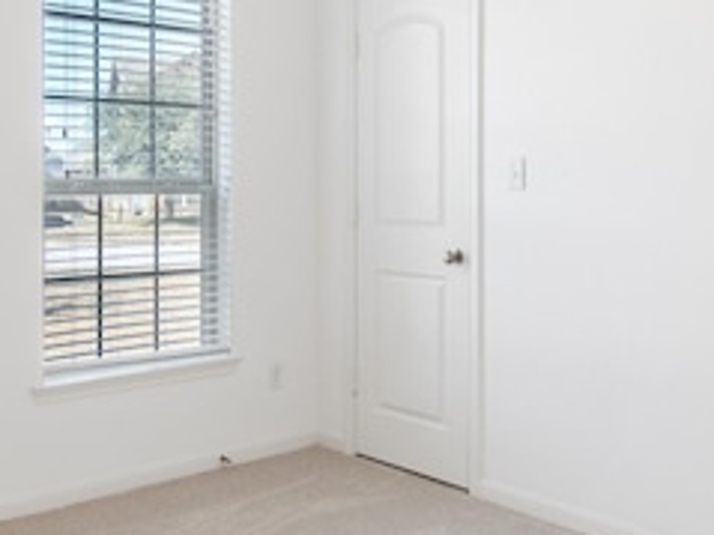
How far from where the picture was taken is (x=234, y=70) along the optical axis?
398 centimetres

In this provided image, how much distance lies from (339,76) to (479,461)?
68.7 inches

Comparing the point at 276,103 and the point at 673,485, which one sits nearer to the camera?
the point at 673,485

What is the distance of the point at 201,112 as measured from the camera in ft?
13.0

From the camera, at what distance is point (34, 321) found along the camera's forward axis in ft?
11.1

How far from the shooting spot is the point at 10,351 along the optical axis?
3339mm

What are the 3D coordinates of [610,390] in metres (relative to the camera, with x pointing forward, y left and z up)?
(3.42, -0.84, -0.41)

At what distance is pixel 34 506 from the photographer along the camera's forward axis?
11.2ft

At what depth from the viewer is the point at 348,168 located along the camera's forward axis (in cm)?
424

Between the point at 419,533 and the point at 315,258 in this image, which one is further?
the point at 315,258

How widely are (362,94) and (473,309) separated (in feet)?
3.54

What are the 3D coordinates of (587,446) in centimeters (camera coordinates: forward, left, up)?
(350, -78, -61)

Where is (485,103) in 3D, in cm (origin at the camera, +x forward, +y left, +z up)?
(369, -48, 65)

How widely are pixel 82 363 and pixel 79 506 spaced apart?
1.76 feet

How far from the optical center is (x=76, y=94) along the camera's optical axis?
3.49 metres

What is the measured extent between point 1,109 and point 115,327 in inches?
39.4

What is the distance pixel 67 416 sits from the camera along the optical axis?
353cm

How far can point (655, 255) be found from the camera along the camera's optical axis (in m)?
3.27

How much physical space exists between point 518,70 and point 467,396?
50.4 inches

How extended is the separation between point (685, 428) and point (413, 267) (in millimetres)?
1235

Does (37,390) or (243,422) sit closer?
(37,390)
